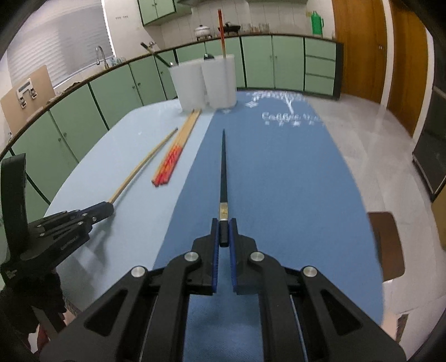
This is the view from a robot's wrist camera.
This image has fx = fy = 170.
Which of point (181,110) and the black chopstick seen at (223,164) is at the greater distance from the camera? point (181,110)
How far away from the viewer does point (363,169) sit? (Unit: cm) roughly 82.5 cm
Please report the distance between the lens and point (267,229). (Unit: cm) roughly 15.8 cm
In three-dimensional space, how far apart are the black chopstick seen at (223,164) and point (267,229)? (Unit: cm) roughly 9.1 cm
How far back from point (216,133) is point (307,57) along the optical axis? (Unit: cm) roughly 105.8 cm
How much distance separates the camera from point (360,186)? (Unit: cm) roughly 75.1 cm
